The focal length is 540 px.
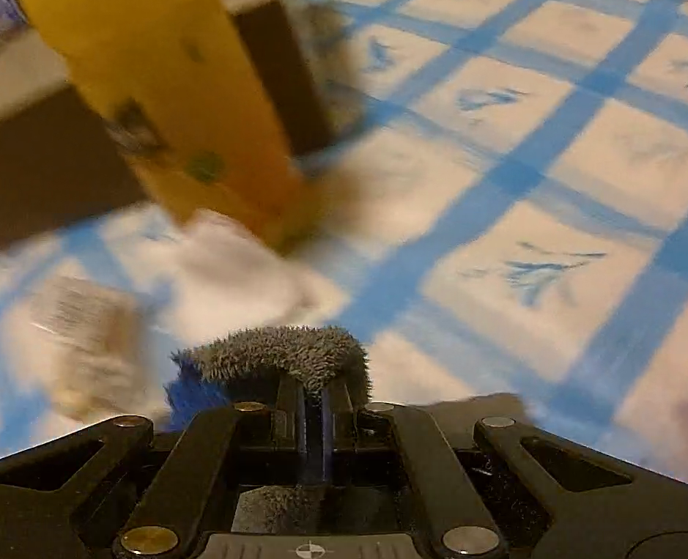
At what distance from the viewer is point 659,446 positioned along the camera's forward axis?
195 millimetres

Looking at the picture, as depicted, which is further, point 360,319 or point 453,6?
point 453,6

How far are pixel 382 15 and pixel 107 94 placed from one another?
1.061 ft

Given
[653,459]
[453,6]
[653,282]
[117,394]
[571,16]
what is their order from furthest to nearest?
[453,6] > [571,16] > [117,394] > [653,282] > [653,459]

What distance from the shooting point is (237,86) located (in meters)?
0.252

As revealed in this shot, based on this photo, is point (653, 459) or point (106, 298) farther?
point (106, 298)

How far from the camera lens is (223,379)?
0.441 ft

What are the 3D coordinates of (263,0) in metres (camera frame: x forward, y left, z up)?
(0.282, 0.044, 0.159)

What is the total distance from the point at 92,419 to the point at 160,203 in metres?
0.131

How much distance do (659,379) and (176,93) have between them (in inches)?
9.83

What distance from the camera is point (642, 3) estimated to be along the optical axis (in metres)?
0.372

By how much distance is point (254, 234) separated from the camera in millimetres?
303

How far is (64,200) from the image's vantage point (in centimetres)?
37.5

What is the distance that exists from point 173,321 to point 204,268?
0.042 meters

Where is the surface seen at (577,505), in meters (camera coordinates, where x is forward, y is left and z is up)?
(0.064, -0.031, -0.030)

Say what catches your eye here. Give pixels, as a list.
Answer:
- grey cloth (285,353)

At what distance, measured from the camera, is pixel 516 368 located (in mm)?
236

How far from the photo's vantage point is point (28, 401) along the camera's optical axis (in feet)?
1.007
